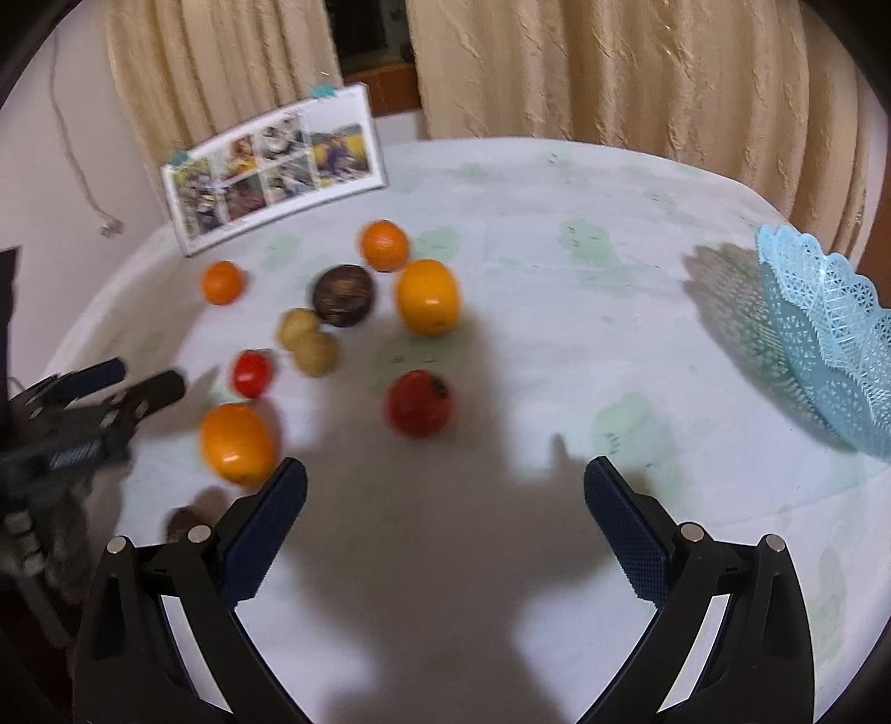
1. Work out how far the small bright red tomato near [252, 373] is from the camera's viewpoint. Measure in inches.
6.6 inches
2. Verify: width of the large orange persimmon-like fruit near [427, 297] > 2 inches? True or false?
false
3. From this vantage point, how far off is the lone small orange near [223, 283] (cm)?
23.7 centimetres
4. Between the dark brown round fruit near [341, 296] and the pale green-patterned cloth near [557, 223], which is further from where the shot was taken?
the pale green-patterned cloth
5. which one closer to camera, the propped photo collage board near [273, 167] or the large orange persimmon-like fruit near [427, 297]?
the large orange persimmon-like fruit
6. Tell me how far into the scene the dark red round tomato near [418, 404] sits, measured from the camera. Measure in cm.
13.7 centimetres
